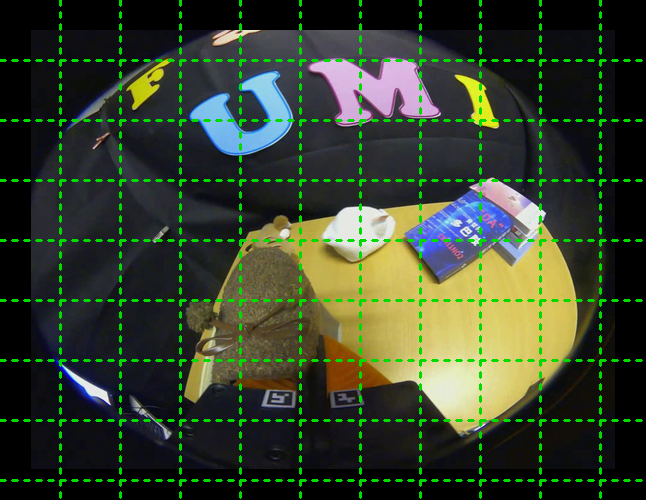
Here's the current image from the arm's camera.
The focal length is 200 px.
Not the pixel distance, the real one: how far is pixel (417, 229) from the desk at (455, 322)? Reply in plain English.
In the real scene, pixel (417, 229) and the desk at (455, 322) are separated by 282 millimetres, point to point.

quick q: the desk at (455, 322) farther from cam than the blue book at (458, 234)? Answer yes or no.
no

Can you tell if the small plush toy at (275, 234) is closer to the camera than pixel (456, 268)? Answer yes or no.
no

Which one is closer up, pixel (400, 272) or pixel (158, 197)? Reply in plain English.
Measured from the camera, the closer of pixel (400, 272) and pixel (158, 197) is pixel (400, 272).

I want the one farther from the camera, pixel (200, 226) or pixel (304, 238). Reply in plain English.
Measured from the camera, the farther of pixel (200, 226) and pixel (304, 238) is pixel (200, 226).

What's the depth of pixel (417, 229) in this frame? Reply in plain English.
Pixel (417, 229) appears at a camera distance of 481 millimetres.

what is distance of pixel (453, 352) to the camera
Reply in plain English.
Pixel (453, 352) sits 275 millimetres from the camera.

